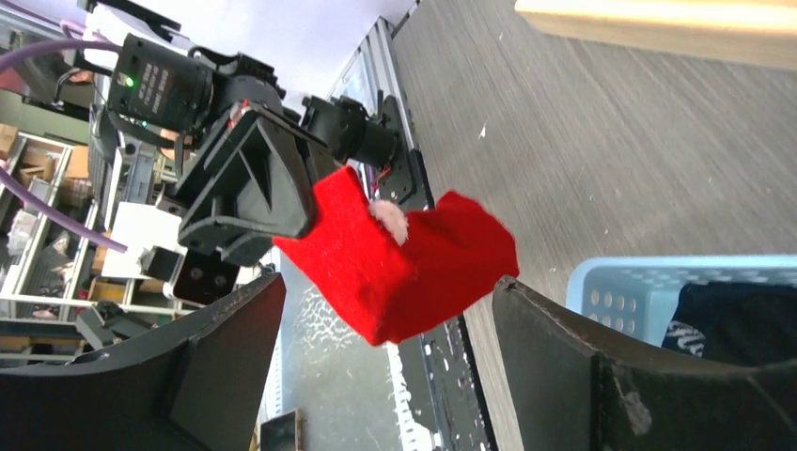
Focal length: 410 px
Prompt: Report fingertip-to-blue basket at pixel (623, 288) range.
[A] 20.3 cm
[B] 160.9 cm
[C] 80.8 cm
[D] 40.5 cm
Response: [A] 20.3 cm

